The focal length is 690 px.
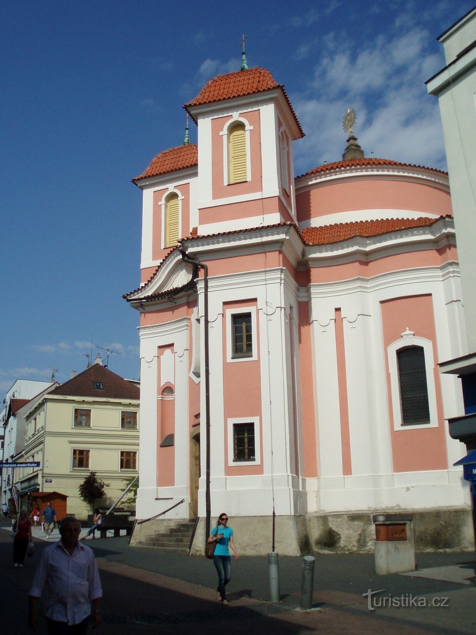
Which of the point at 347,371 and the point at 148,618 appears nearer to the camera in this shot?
the point at 148,618

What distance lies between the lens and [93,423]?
49.3 m

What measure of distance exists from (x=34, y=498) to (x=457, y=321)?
31.2 m

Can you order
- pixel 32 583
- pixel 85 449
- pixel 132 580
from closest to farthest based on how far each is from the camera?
pixel 32 583
pixel 132 580
pixel 85 449

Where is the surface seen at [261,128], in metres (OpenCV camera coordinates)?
(0.75, -6.16, 22.48)

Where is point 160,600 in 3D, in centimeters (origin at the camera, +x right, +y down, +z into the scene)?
(-134, 491, 1180)

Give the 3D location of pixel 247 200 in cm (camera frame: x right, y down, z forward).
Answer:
(31, -372, 2187)

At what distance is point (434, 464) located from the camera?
65.2 feet

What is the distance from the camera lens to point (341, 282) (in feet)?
74.0

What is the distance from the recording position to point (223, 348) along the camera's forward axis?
20546 millimetres

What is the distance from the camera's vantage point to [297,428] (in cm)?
2052

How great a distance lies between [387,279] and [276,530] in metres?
8.68

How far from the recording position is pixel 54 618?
18.1 ft

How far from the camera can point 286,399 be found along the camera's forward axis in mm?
19598

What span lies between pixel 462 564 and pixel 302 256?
11.2m

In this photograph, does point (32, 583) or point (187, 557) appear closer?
point (32, 583)

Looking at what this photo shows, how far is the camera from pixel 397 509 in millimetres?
19600

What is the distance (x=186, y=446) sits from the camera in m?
23.0

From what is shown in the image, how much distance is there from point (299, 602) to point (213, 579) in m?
3.52

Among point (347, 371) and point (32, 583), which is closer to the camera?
point (32, 583)

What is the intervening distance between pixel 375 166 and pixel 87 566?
71.0 ft

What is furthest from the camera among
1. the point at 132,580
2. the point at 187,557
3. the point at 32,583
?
the point at 187,557

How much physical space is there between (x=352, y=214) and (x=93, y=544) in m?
14.8
